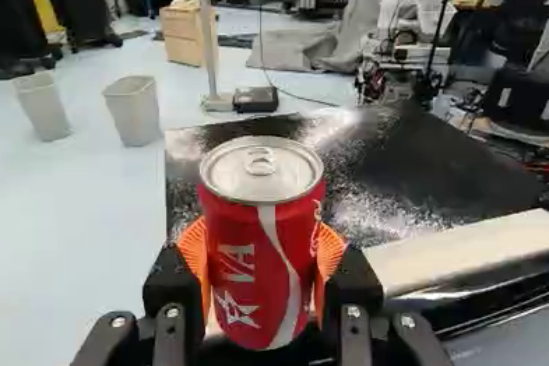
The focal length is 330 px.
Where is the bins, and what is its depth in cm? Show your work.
Pixel: (136, 113)
Edge pixels: (128, 75), (135, 145)
Size in pixels = sqrt((135 - 128)^2 + (145 - 75)^2) = 70 px
Real size: about 46.5 cm
Depth = focal length * real size / size in pixels = 330 * 46.5 / 70 = 219.2 cm
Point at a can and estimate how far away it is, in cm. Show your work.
Pixel: (261, 261)
Edge pixels: (207, 243), (316, 243)
Size in pixels = 316 - 207 = 109 px
Real size: about 4.9 cm
Depth = focal length * real size / size in pixels = 330 * 4.9 / 109 = 14.8 cm
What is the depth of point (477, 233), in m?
0.347
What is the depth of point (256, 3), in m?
7.097
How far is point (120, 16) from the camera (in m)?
6.501
